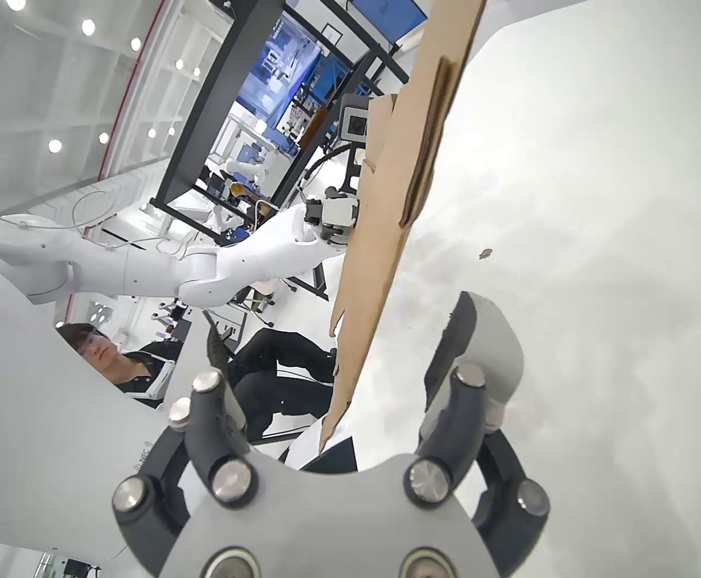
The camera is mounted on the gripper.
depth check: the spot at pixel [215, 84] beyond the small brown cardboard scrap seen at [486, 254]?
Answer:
yes
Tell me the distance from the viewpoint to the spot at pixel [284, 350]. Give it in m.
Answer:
0.969 meters
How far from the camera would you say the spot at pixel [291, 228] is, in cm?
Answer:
40.7 centimeters
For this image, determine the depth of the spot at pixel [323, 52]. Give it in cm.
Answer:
327.0 centimeters
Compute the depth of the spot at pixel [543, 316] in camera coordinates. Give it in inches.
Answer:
7.9 inches
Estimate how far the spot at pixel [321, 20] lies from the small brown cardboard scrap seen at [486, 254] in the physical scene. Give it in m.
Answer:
4.654 meters
